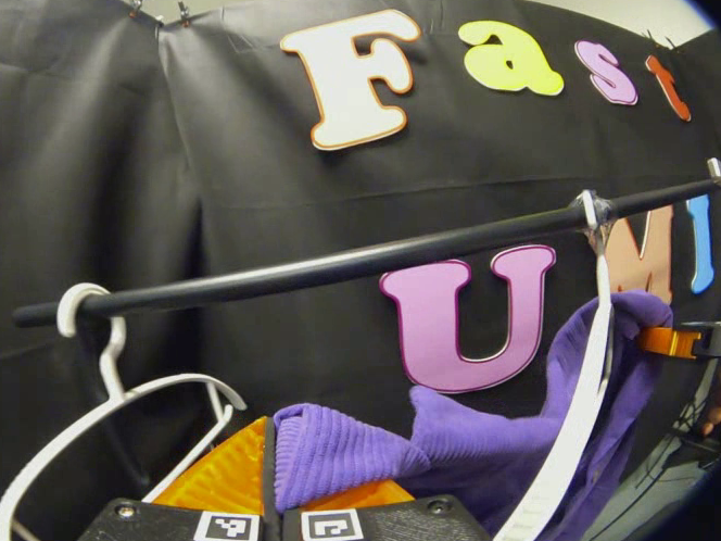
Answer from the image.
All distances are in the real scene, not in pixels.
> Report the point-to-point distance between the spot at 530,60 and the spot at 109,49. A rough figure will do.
Roughly 32 inches
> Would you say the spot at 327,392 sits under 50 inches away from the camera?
Yes
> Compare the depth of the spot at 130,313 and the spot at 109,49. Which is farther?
The spot at 109,49
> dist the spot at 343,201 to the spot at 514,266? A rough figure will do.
Roughly 13 inches
